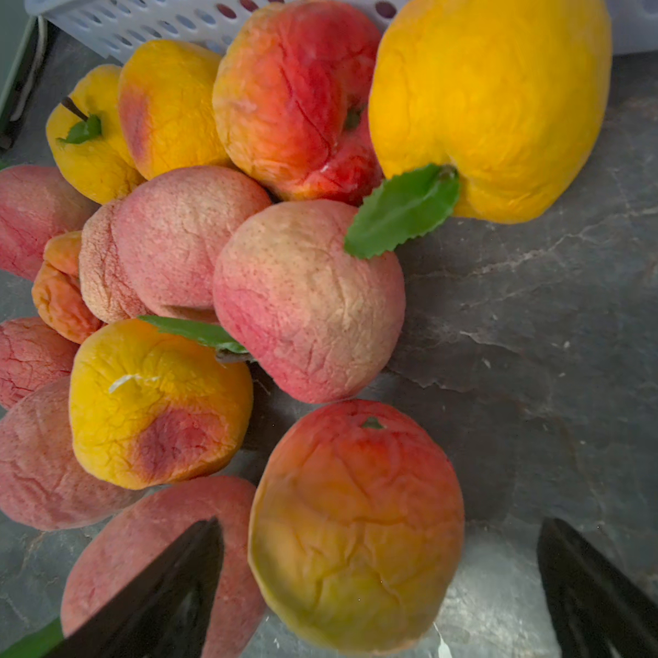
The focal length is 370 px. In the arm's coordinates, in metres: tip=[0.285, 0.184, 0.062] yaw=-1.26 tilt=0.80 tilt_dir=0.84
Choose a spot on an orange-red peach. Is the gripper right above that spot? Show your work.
Orange-red peach: at (353, 524)
Spot straight below the gripper: (382, 536)
Error right in the picture ≈ -0.003 m
Error up in the picture ≈ 0.004 m
Picture right, in the arm's axes = (cos(yaw), sin(yaw)) = (cos(-1.26), sin(-1.26)) = (0.306, -0.952)
Picture up, in the arm's axes = (-sin(yaw), cos(yaw)) = (0.952, 0.306)
Move = error right × picture right + error up × picture up = -0.003 × (0.306, -0.952) + 0.004 × (0.952, 0.306) = (0.003, 0.004) m
Target = tip + move = (0.285, 0.184) + (0.003, 0.004) = (0.288, 0.188) m
Distance to move = √(0.003² + 0.004²) = 0.005 m
Lined up (within 0.02 m)? 0.005 < 0.02, so yes
